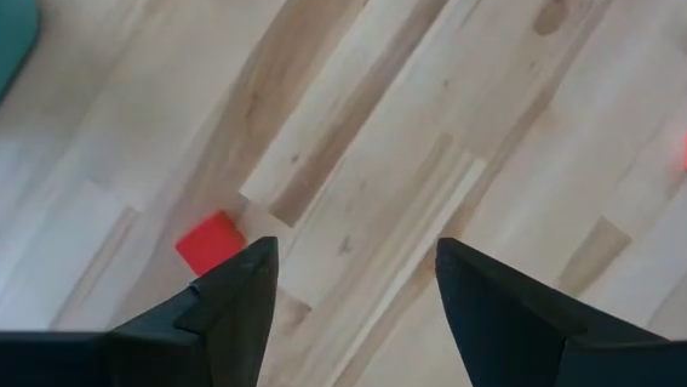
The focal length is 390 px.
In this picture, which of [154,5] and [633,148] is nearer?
[154,5]

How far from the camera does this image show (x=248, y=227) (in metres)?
0.259

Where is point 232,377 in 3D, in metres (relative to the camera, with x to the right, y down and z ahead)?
(-0.020, 0.033, 0.070)

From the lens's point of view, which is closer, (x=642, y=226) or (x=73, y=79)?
(x=73, y=79)

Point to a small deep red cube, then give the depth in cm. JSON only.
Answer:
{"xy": [210, 242], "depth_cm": 23.1}

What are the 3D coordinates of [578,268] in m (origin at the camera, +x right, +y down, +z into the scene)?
(0.172, 0.055, 0.292)

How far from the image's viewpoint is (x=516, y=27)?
0.879 feet

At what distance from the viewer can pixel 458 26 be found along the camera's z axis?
26.3 centimetres

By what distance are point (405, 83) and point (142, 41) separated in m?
0.170

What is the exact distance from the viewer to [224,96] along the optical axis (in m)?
0.249

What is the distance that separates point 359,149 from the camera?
0.263m

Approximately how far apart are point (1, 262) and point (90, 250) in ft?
0.182

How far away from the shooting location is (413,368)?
0.935 ft

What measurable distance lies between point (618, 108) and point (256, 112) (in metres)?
0.253

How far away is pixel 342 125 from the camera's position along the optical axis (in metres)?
0.260

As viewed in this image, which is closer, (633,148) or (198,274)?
(198,274)

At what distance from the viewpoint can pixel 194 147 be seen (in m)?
0.250

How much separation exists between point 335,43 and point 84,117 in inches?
6.55
